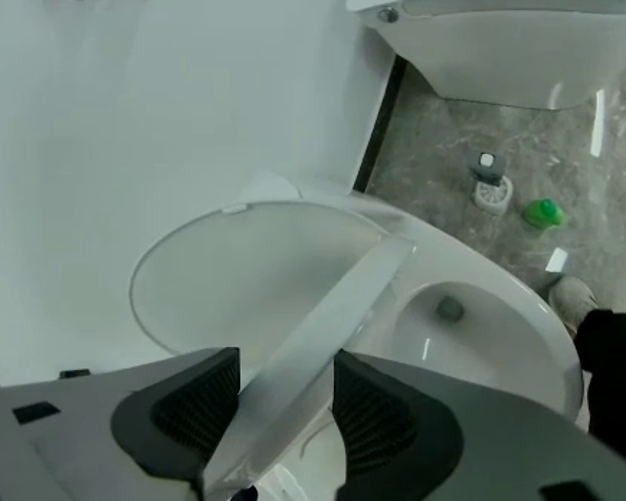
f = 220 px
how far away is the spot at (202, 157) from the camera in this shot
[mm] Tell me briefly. Measured from the camera, the spot at (202, 157) is 445 mm away.
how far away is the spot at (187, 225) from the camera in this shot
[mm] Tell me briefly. Measured from the camera, the spot at (187, 225) is 229 mm away.
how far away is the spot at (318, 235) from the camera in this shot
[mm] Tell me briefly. Measured from the camera, the spot at (318, 235) is 329 mm away.
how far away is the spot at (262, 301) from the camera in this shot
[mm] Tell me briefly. Measured from the camera, the spot at (262, 301) is 337 mm away.
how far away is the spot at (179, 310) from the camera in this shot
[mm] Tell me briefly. Measured from the camera, the spot at (179, 310) is 272 mm away.
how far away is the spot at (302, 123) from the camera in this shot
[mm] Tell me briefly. Measured from the camera, the spot at (302, 123) is 575 mm away.
